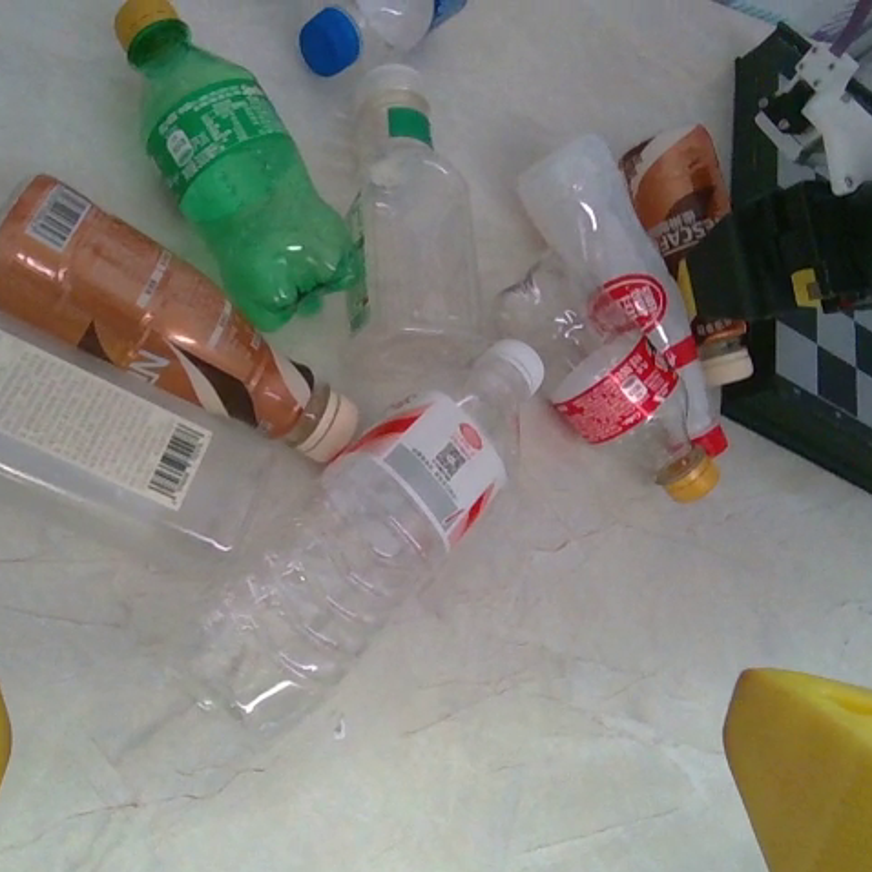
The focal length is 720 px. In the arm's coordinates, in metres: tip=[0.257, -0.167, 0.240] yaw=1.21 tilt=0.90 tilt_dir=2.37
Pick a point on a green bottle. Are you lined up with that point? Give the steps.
Green bottle: at (234, 181)
Spot straight below the gripper: (112, 707)
Offset right in the image ≈ 0.019 m
Offset up in the image ≈ 0.212 m
Image right, in the arm's axes = (cos(yaw), sin(yaw)) = (cos(1.21), sin(1.21)) = (0.353, 0.936)
Image up, in the arm's axes = (-sin(yaw), cos(yaw)) = (-0.936, 0.353)
Move = offset right · image right + offset up · image up = 0.019 · (0.353, 0.936) + 0.212 · (-0.936, 0.353) = (-0.192, 0.093) m
Goal = tip + move = (0.257, -0.167) + (-0.192, 0.093) = (0.065, -0.074) m
Length of the move = √((-0.192)² + 0.093²) = 0.213 m
Lined up (within 0.02 m)? 0.213 ≥ 0.02, so no
